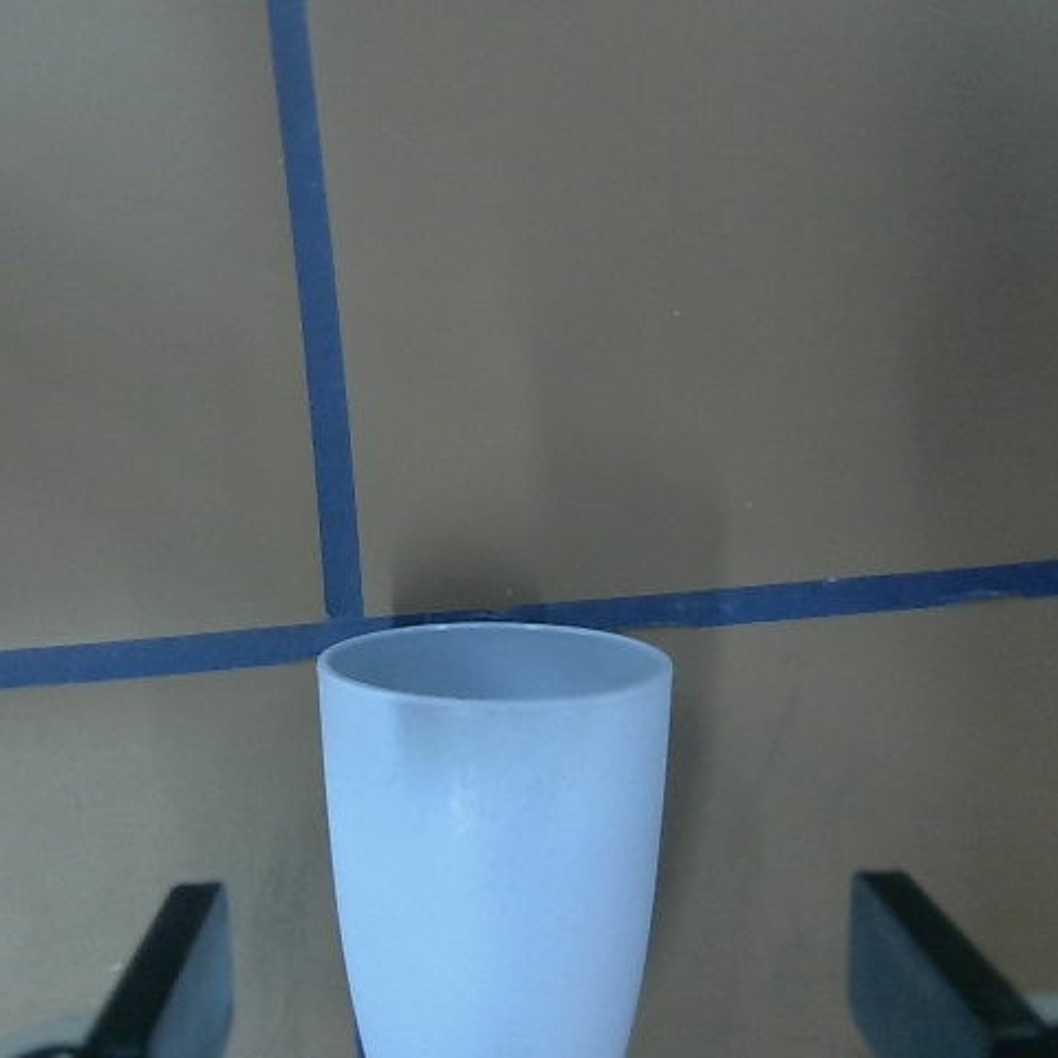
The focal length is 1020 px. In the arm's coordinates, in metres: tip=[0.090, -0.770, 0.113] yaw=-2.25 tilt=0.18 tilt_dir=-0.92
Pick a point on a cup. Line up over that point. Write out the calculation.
Cup: at (499, 750)
Going straight down, the gripper lands at: (513, 848)
Gap right in the image ≈ -0.002 m
Gap up in the image ≈ 0.019 m
Image right, in the arm's axes = (cos(yaw), sin(yaw)) = (cos(-2.25), sin(-2.25)) = (-0.628, -0.778)
Image up, in the arm's axes = (-sin(yaw), cos(yaw)) = (0.778, -0.628)
Move = gap right × image right + gap up × image up = -0.002 × (-0.628, -0.778) + 0.019 × (0.778, -0.628) = (0.016, -0.010) m
Target = tip + move = (0.090, -0.770) + (0.016, -0.010) = (0.106, -0.780) m
Distance to move = √(0.016² + (-0.010)²) = 0.019 m
Lined up before the move (within 0.02 m)? 0.019 < 0.02, so yes
